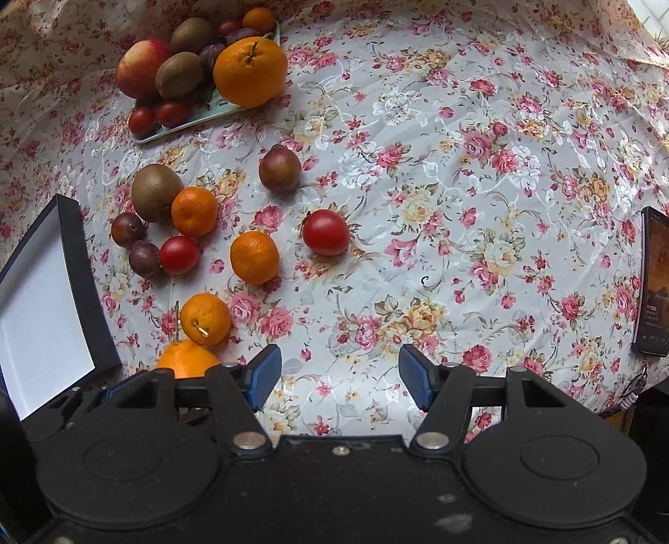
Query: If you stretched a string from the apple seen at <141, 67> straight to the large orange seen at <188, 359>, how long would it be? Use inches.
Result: Approximately 11.3in.
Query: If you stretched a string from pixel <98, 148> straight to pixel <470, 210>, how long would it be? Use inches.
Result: Approximately 16.8in.
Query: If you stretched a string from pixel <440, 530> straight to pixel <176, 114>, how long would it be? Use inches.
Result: Approximately 13.5in.
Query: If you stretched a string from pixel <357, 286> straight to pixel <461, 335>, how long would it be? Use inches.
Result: Approximately 3.6in.
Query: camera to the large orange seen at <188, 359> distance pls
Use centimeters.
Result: Approximately 20.2cm.
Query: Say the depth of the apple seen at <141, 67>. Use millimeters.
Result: Approximately 213mm.
